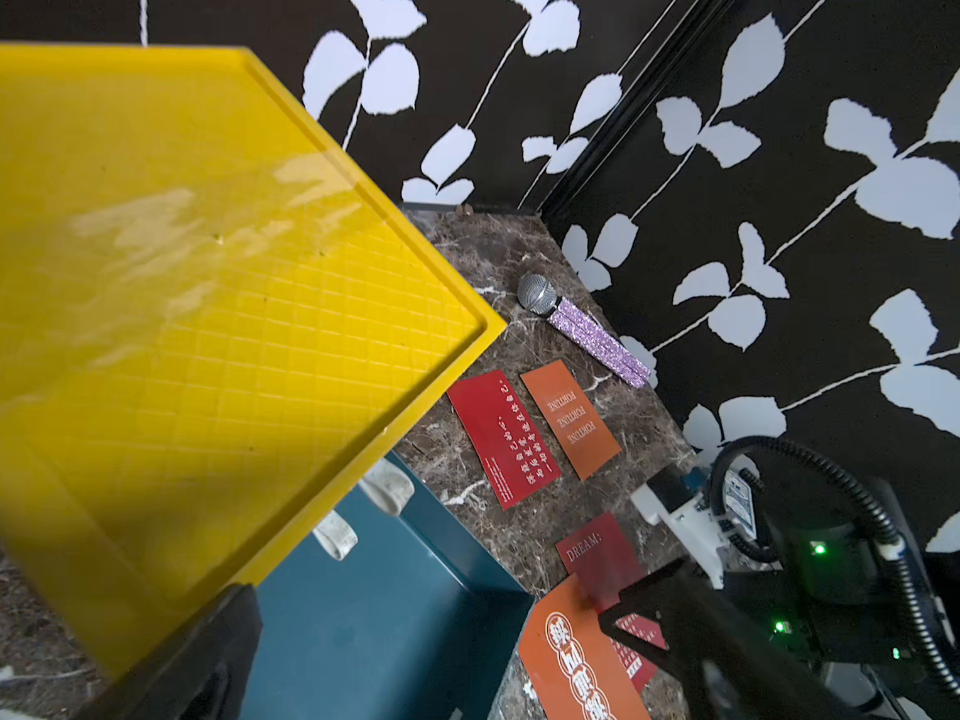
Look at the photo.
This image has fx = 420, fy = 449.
Query: Along the approach axis only, how far from the fingertips to the red postcard at pixel (x=599, y=556)? No need to be exact. Tell me briefly.
Result: 259 millimetres from the fingertips.
Query: For alignment with the red postcard at pixel (x=599, y=556), what lateral step should the arm take? No need to be exact. Reply in plain English.
Result: Roughly 157 millimetres to the right for the red postcard at pixel (x=599, y=556).
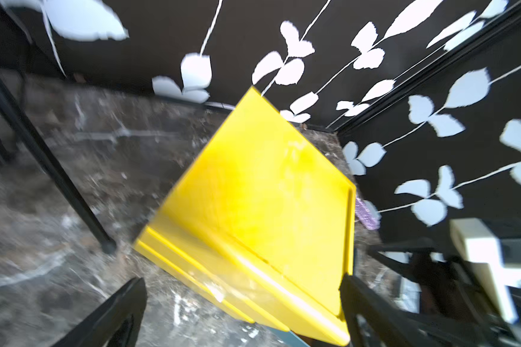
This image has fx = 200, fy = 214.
Query: Along the approach axis only, how far from the fingertips to the yellow box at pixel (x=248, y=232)? No need to be exact. Tell me briefly.
Result: 73 millimetres from the fingertips.
Query: For alignment with the yellow box, what lateral step should the arm take? No need to be exact. Tell me briefly.
Result: Roughly 7 millimetres to the right for the yellow box.
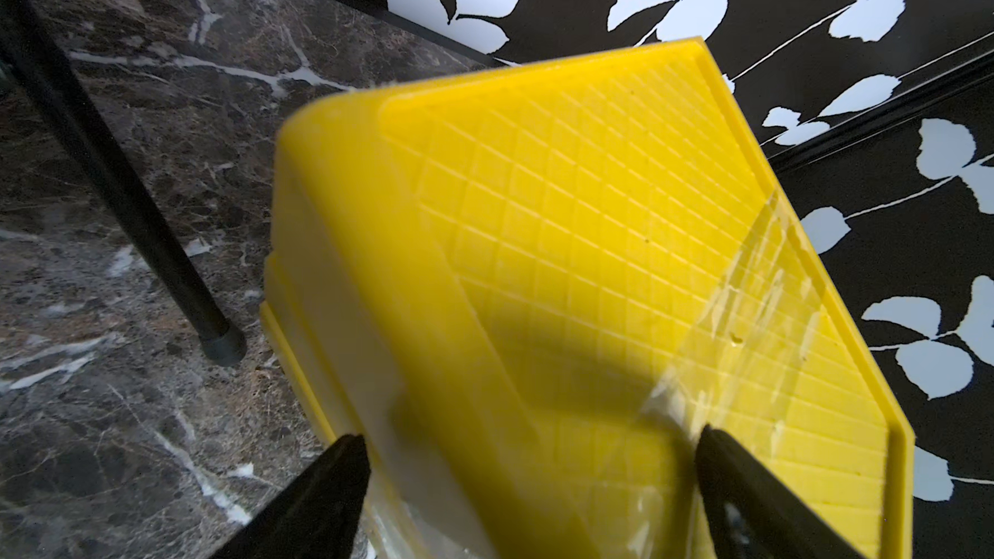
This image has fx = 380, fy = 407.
Query: Along the approach axis only, how far from the fingertips to the yellow box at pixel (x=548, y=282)? No need to be exact. Tell me briefly.
Result: 14 millimetres from the fingertips.
Query: For alignment with the yellow box, what lateral step should the arm take? No need to be exact. Tell me briefly.
Result: Roughly 5 millimetres to the right for the yellow box.
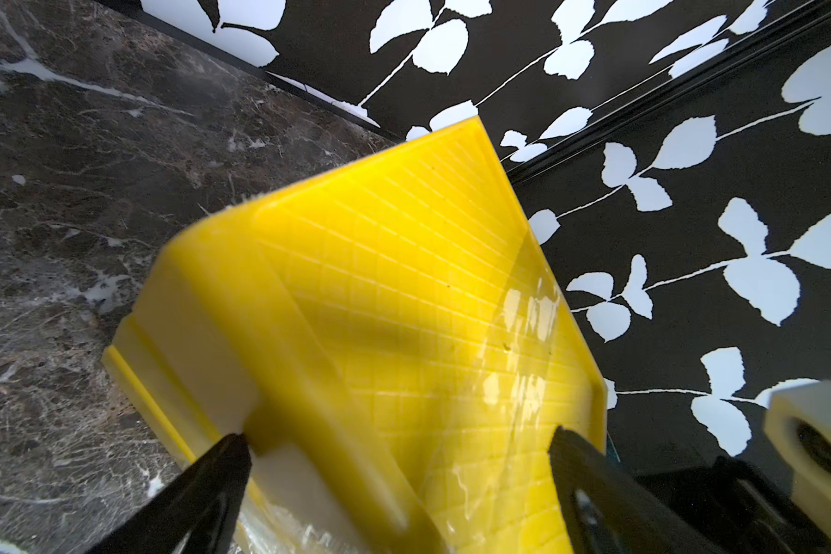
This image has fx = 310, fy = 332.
Query: Along the approach axis only, how far from the fingertips to the yellow box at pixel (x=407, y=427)? No need to be exact. Tell me briefly.
Result: 27 millimetres from the fingertips.
Query: For alignment with the yellow box, what lateral step should the arm take? No need to be exact. Tell me briefly.
Result: Roughly 5 millimetres to the right for the yellow box.
